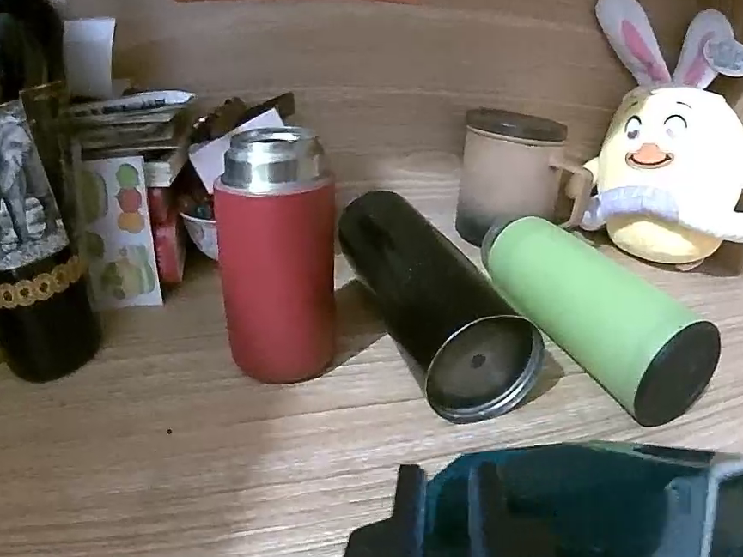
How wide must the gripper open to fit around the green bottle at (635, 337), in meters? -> 0.059m
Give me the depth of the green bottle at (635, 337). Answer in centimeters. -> 24.8cm
